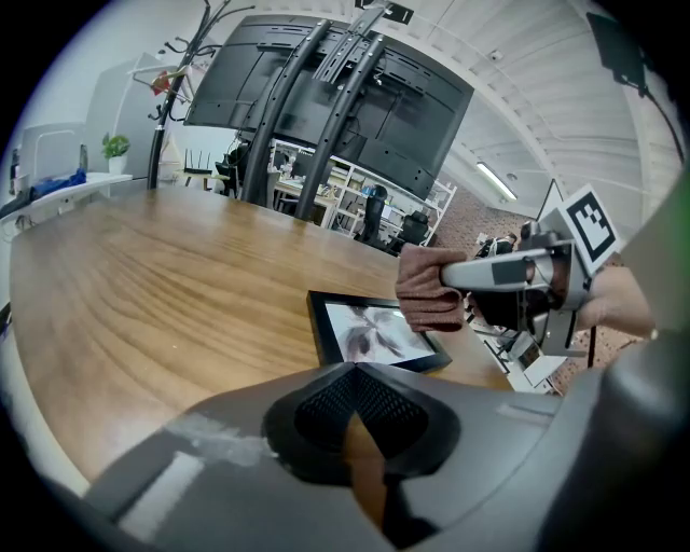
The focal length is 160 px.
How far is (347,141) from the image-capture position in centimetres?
49.1

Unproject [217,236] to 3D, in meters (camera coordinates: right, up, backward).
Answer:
(-0.215, 0.073, -0.218)

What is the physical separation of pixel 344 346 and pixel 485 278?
13.9 centimetres

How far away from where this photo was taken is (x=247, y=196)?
465mm

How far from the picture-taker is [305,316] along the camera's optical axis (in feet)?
0.52

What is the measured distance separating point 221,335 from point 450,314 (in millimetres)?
198

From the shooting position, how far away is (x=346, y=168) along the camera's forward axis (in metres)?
2.56

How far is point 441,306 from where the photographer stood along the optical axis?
0.14 metres

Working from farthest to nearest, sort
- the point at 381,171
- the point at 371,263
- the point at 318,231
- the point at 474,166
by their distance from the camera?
the point at 474,166, the point at 381,171, the point at 318,231, the point at 371,263

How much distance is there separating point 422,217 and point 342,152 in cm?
272.1

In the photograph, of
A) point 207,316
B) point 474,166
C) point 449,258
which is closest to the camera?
point 207,316

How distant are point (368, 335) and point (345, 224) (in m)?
3.48

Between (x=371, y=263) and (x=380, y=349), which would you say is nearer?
(x=380, y=349)

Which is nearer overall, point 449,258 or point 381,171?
point 449,258

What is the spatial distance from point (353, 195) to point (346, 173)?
2.004 ft

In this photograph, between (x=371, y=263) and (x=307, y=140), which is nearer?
(x=371, y=263)

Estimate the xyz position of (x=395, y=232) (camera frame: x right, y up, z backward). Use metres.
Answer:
(0.853, 0.910, -2.892)

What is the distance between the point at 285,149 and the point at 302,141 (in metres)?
2.75

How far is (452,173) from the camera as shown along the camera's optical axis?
283.3 cm

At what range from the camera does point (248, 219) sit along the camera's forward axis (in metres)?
0.33

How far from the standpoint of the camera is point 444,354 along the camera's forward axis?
6.69 inches

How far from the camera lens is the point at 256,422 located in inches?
1.63

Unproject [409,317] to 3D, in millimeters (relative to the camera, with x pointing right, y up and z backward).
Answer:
(61, -37, -158)
